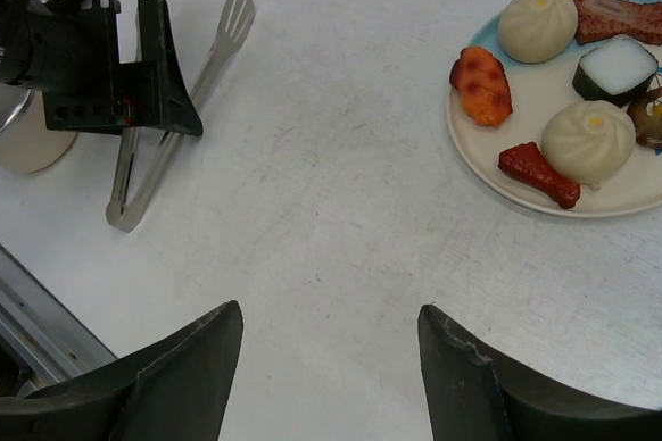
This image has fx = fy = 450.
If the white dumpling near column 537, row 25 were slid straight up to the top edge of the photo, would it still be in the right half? yes
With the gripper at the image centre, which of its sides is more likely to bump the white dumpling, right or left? right
